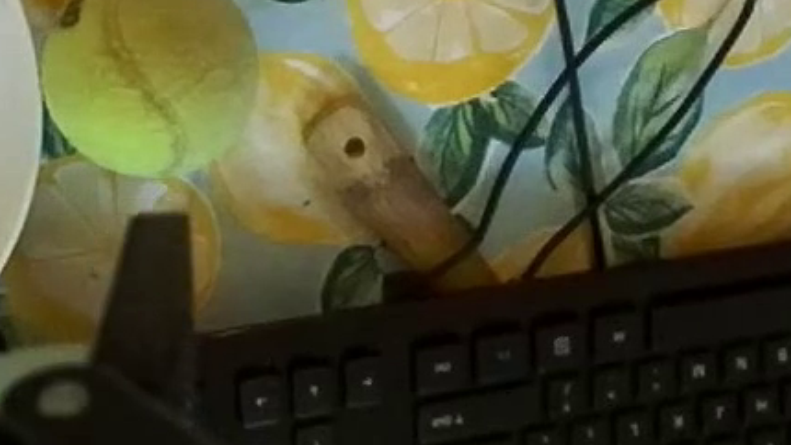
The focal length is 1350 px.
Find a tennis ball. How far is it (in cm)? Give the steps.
Position in the image: (149, 67)
Opposite edges: (63, 26), (249, 119)
Apparent size = sqrt((249 - 63)**2 + (119 - 26)**2) = 208 px
Real size ~ 7.2 cm
Depth = focal length * real size / apparent size = 1350 * 7.2 / 208 = 46.7 cm
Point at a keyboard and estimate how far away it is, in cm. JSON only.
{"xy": [688, 423], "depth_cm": 51.8}
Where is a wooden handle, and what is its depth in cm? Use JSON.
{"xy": [394, 184], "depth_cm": 48.5}
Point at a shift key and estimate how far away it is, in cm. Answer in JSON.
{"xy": [477, 416], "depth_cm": 48.8}
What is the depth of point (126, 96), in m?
0.45
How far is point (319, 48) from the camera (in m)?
0.47
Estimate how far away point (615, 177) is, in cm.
51.5
